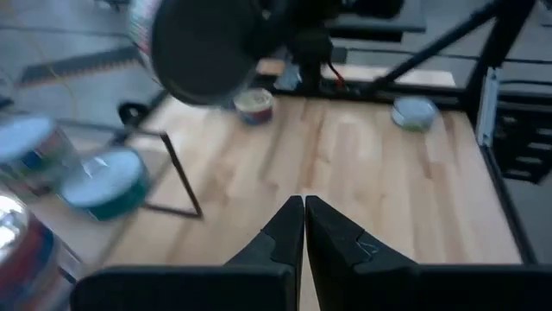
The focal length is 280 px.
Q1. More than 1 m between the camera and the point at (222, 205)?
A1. No.

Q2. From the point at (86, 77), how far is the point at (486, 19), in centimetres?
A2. Estimated: 310.8 cm.

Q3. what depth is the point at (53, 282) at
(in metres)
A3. Looks like 0.216 m.

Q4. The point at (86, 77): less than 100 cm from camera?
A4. No.

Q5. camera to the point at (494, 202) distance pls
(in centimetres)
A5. Around 44.7 cm.

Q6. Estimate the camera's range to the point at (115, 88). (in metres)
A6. Looks like 2.447 m.

